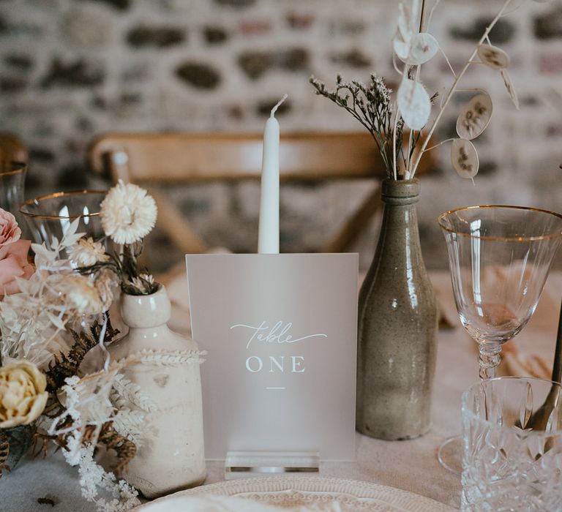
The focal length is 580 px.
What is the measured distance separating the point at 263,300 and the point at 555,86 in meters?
1.81

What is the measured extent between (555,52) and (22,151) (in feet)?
5.64

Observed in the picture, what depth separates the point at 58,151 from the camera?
6.85 ft

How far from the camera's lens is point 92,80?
2020 mm

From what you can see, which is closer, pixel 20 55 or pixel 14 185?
pixel 14 185

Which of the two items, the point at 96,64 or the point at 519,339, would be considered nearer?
the point at 519,339

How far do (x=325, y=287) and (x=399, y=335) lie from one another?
107 millimetres

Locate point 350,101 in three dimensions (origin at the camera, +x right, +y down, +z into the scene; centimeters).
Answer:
(21, -46, 173)

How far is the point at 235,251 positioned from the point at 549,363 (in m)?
1.48

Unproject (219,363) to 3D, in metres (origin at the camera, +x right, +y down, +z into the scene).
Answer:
(-0.07, 0.12, 0.64)

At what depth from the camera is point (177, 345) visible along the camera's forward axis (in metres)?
0.57

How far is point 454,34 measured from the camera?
1.99 metres

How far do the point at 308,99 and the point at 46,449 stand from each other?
5.31 feet

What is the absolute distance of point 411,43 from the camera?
0.53 metres

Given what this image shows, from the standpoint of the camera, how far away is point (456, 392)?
2.56 ft

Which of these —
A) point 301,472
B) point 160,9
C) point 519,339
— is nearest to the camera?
point 301,472

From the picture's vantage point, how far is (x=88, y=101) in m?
2.04

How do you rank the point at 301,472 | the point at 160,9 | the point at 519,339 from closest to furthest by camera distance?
the point at 301,472
the point at 519,339
the point at 160,9

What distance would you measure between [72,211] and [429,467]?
0.50 meters

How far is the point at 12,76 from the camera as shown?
2.03 m

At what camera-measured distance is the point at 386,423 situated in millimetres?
681

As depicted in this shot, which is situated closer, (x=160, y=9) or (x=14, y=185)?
(x=14, y=185)

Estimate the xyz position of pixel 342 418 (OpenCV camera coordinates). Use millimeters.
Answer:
(69, 181, 646)
